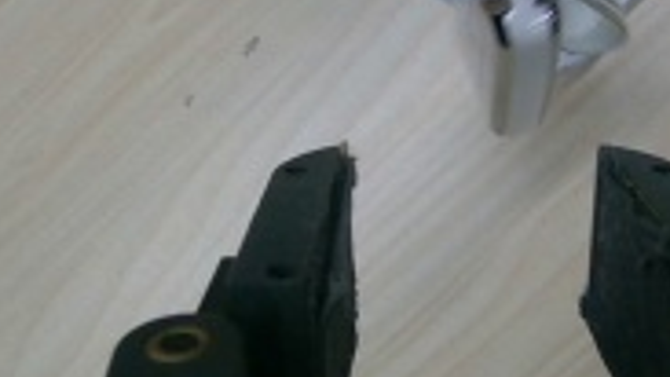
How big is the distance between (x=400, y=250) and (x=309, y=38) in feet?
0.293

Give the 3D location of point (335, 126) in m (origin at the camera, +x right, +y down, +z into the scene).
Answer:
(0.001, -0.024, 0.305)

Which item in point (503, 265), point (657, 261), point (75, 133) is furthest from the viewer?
point (75, 133)

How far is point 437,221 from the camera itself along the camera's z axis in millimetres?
293

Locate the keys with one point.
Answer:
[532, 23]

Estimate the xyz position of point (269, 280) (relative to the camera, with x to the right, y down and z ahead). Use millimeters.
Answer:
(-6, 9, 77)

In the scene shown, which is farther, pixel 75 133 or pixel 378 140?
pixel 75 133

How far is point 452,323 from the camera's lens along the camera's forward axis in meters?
0.291

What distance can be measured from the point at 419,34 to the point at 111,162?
0.134 meters

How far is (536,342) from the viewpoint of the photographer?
0.282 metres

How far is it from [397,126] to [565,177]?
0.214ft

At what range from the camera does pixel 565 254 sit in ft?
0.920

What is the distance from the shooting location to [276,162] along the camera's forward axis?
311 mm

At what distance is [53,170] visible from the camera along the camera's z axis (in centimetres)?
33.6

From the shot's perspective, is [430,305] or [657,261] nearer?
[657,261]

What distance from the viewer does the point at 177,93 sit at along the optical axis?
12.70 inches

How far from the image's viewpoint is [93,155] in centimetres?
33.2

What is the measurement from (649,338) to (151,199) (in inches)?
10.32
